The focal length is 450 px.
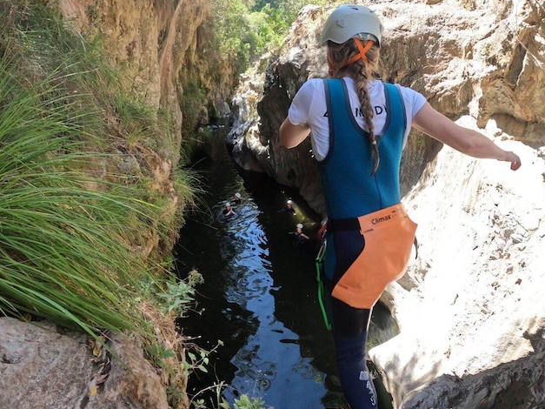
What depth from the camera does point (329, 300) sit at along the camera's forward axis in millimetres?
2314

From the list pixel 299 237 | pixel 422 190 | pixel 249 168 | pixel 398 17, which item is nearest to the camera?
pixel 422 190

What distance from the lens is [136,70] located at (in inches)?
345

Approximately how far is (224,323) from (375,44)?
7408 millimetres

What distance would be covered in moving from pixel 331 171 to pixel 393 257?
51cm

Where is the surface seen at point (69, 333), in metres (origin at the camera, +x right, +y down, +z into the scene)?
(-0.95, 0.61, 2.14)

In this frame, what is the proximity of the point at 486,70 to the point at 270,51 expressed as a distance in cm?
1838

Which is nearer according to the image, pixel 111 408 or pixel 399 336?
pixel 111 408

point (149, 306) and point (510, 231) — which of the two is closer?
point (149, 306)

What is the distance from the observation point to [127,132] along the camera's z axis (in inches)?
201

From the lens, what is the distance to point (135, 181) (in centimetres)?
449

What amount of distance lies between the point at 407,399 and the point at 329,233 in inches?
102

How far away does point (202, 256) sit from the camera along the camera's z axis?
11486 millimetres

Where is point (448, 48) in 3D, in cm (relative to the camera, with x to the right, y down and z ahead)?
(310, -273, 794)

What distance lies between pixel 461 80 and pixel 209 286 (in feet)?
21.3

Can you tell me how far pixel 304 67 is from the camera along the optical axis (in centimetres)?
1209

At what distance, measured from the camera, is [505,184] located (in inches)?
198

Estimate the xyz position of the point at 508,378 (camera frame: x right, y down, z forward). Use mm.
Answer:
(1918, 1412, 3640)

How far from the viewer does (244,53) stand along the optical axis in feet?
100

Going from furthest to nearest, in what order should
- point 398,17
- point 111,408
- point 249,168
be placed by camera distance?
point 249,168 > point 398,17 > point 111,408

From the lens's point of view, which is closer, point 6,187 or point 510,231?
point 6,187

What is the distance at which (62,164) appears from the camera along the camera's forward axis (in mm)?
2836

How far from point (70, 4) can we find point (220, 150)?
19012mm
